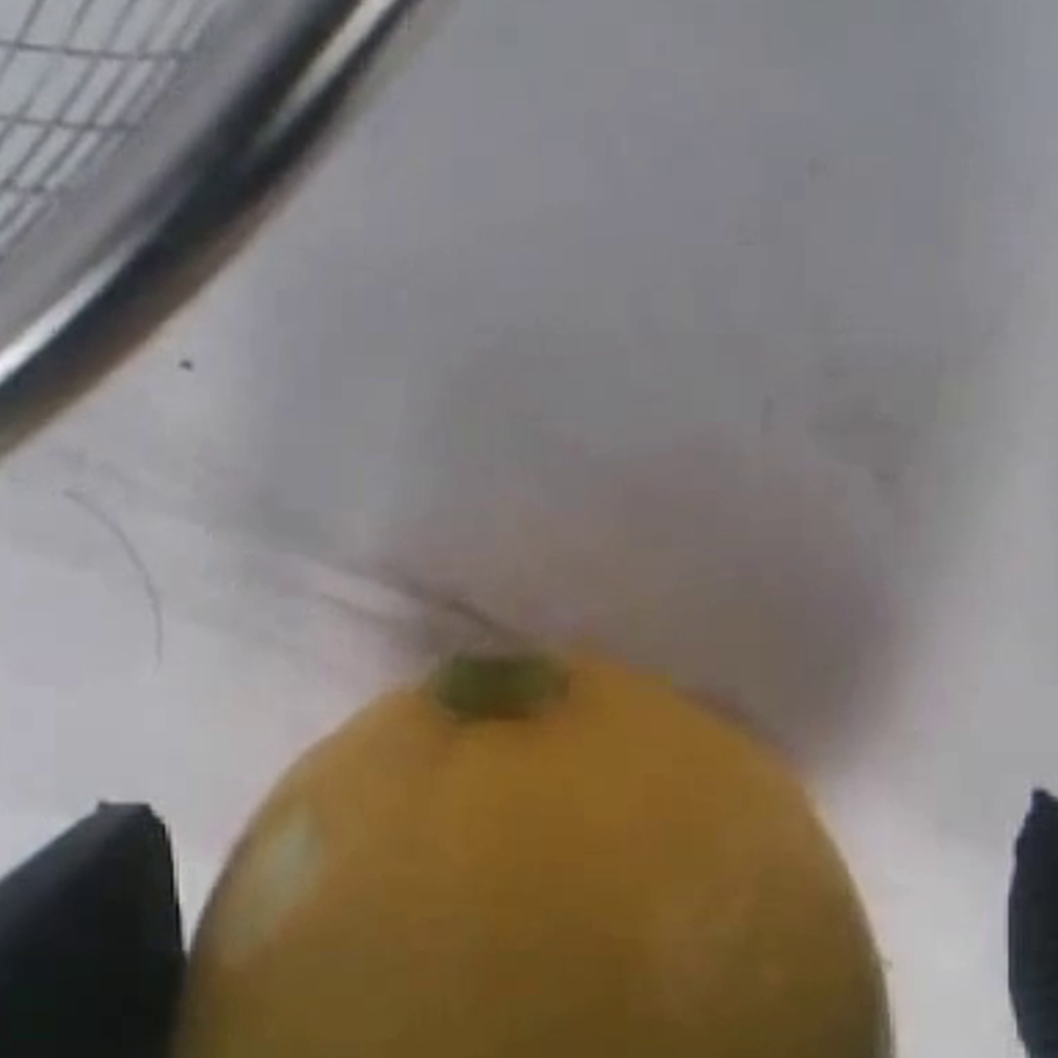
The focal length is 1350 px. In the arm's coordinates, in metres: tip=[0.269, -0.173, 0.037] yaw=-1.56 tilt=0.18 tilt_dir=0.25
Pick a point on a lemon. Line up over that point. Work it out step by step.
Lemon: at (533, 960)
Where the gripper would land: (598, 898)
Offset right in the image ≈ -0.004 m
Offset up in the image ≈ 0.008 m (measured in the arm's xy plane; from this camera angle, the point appears below the landing spot)
Image right, in the arm's axes = (cos(yaw), sin(yaw)) = (cos(-1.56), sin(-1.56)) = (0.011, -1.000)
Image up, in the arm's axes = (-sin(yaw), cos(yaw)) = (1.000, 0.011)
Move = offset right × image right + offset up × image up = -0.004 × (0.011, -1.000) + 0.008 × (1.000, 0.011) = (0.008, 0.004) m
Goal = tip + move = (0.269, -0.173) + (0.008, 0.004) = (0.277, -0.169) m
Distance to move = √(0.008² + 0.004²) = 0.009 m
Already lined up (within 0.02 m)? 0.009 < 0.02, so yes
